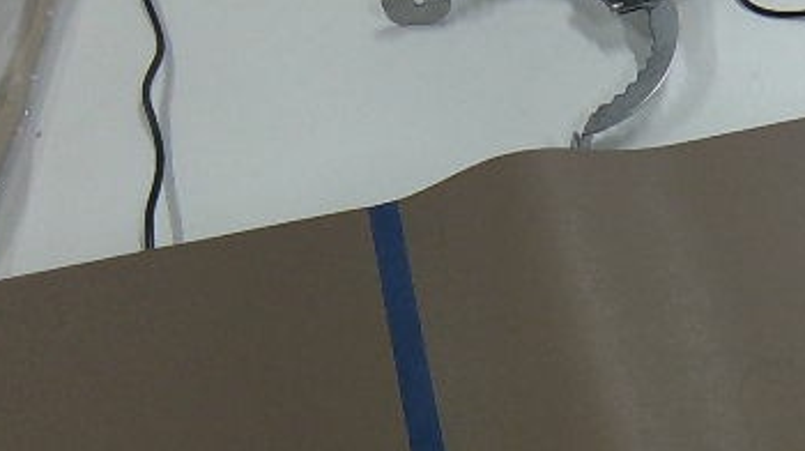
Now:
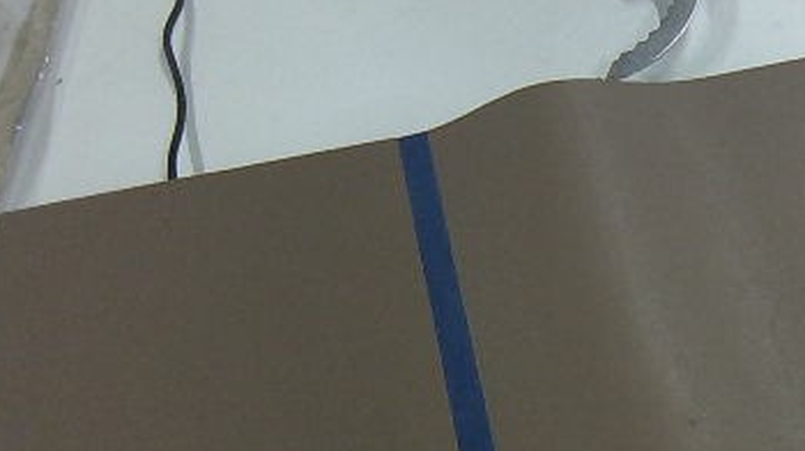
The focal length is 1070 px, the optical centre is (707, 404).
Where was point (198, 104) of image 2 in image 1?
[177, 159]
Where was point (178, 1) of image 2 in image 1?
[157, 52]
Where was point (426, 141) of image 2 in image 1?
[396, 211]
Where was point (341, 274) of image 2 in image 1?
[309, 348]
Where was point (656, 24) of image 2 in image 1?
[634, 76]
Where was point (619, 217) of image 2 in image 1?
[588, 288]
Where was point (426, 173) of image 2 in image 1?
[396, 244]
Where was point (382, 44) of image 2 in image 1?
[361, 96]
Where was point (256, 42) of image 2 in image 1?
[235, 94]
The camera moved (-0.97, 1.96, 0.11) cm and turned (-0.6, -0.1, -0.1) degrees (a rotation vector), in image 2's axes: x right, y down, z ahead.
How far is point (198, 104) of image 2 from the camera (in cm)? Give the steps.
In image 1: (177, 159)
Lens distortion: small
With the camera's turn undone = (177, 159) rotated by (0.6, 0.1, 0.1) degrees = (178, 146)
Shift in y = 146 - 104 = 42 px
Pixels from centre = 146 - 404 = -258 px
Depth = (focal length · move down - pixels from centre · move ahead) / shift = (1070 · 1.96 - (-258) · 0.11) / 42 = (2097.2 - (-28.38)) / 42 = 2125.58 / 42 = 50.6 cm
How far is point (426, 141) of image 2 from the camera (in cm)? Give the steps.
In image 1: (396, 211)
Lens distortion: small
With the camera's turn undone = (396, 211) rotated by (0.6, 0.1, 0.1) degrees = (398, 199)
Shift in y = 199 - 141 = 58 px
Pixels from centre = 199 - 404 = -205 px
Depth = (focal length · move down - pixels from centre · move ahead) / shift = (1070 · 1.96 - (-205) · 0.11) / 58 = (2097.2 - (-22.55)) / 58 = 2119.75 / 58 = 36.5 cm
